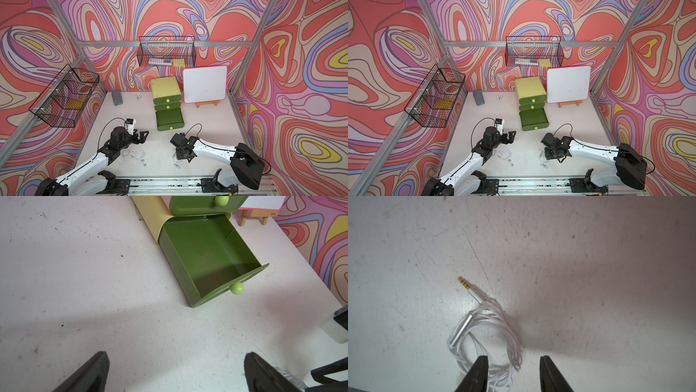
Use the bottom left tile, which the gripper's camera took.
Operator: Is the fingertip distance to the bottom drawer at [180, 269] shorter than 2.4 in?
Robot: no
